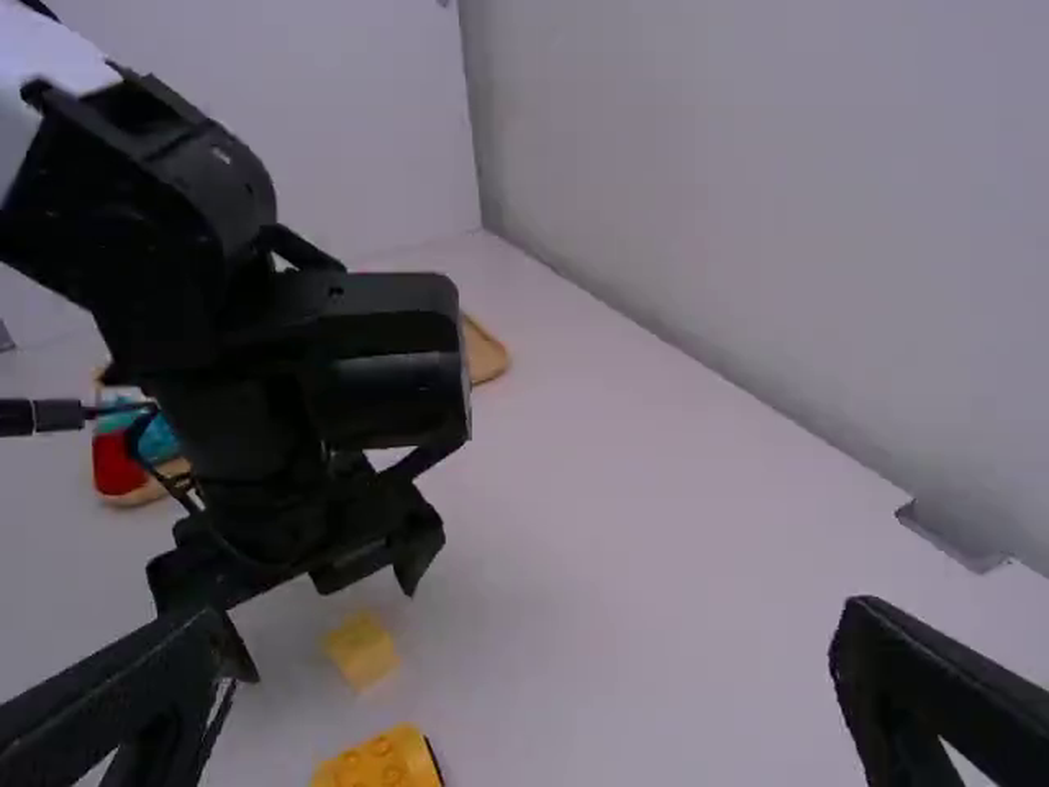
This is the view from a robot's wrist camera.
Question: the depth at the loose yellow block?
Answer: 14.6 in from the camera.

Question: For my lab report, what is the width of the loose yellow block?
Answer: 1.3 in wide.

